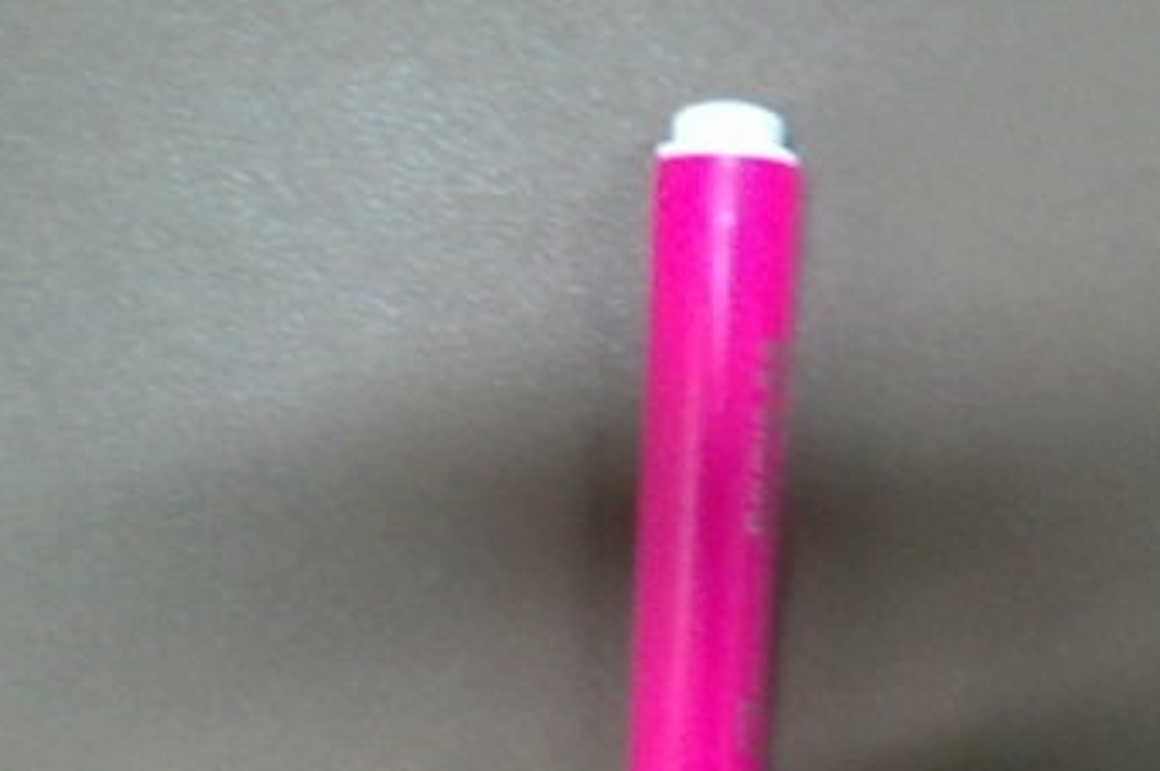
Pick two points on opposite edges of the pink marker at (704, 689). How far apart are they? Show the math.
Physical size: about 1.4 cm
Opposite edges: (633, 686), (766, 692)
Size in pixels = sqrt((766 - 633)^2 + (692 - 686)^2) = 133 px
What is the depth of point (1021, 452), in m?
0.145
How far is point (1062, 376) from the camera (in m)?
0.143
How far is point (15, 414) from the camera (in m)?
0.138
